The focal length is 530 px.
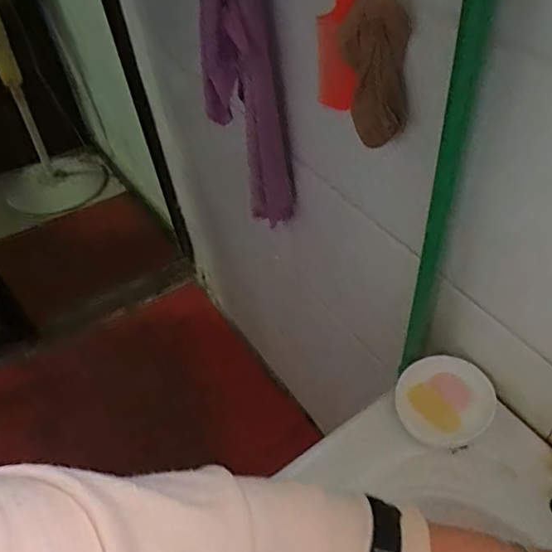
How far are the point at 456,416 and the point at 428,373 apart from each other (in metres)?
0.069

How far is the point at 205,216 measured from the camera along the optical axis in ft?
6.127

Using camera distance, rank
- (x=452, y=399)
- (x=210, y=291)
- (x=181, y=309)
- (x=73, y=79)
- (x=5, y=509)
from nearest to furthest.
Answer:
(x=5, y=509) → (x=452, y=399) → (x=181, y=309) → (x=210, y=291) → (x=73, y=79)

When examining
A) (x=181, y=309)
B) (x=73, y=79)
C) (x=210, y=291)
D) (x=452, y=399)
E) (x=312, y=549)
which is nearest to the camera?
(x=312, y=549)

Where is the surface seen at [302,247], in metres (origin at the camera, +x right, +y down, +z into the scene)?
(0.092, -0.082, 1.626)

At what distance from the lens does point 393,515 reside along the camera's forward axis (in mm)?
353

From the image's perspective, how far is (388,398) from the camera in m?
0.679

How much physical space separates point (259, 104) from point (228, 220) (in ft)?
3.134

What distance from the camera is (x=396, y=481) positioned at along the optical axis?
0.601 m

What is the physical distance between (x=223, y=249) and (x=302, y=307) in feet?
1.206

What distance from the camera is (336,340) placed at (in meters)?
1.676

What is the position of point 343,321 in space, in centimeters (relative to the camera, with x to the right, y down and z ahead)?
(21.4, 14.3, 159.8)

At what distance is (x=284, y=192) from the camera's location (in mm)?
1000

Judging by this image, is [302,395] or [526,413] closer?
[526,413]

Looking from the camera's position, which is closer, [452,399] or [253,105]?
[452,399]

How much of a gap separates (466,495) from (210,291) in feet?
4.717

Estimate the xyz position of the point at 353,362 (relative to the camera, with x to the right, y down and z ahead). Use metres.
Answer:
(0.255, 0.282, 1.658)

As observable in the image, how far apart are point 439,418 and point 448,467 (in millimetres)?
65

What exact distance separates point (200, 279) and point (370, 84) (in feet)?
4.690

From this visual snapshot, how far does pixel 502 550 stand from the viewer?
0.376 metres

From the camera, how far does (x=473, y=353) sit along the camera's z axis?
675mm

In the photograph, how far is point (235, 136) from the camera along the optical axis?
159.2 centimetres
